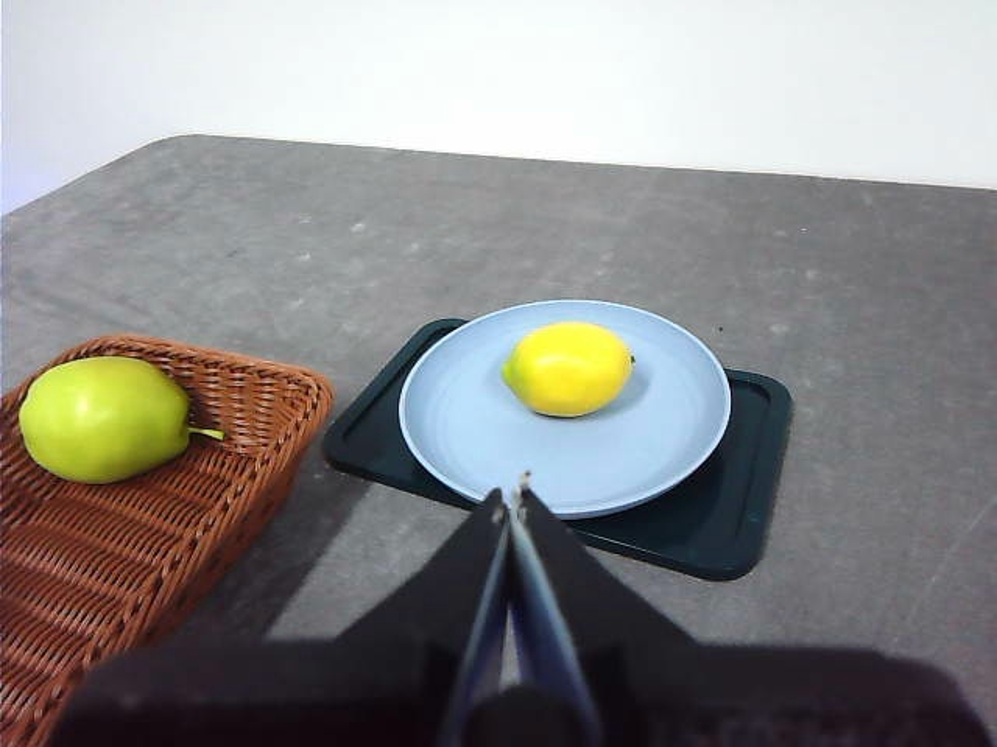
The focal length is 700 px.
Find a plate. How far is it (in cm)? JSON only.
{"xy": [656, 436], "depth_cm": 41.6}
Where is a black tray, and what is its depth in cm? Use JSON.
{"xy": [731, 522], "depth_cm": 36.7}
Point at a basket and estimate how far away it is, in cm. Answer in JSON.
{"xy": [156, 514], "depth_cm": 40.8}
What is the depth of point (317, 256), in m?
0.653
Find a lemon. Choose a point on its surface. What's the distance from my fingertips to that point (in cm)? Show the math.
Where the fingertips would meet: at (516, 539), depth ≈ 12.3 cm
Lemon: at (570, 366), depth ≈ 40.5 cm
Ahead = object depth − fingertip depth = 40.5 − 12.3 = 28.2 cm
Right of the fingertips ≈ 3.4 cm
Down from the fingertips ≈ -3.3 cm
Straight-line distance = √(ahead² + right² + down²) = √(28.2² + 3.4² + (-3.3)²) = 28.6 cm
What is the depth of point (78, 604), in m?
0.362
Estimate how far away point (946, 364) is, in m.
0.460
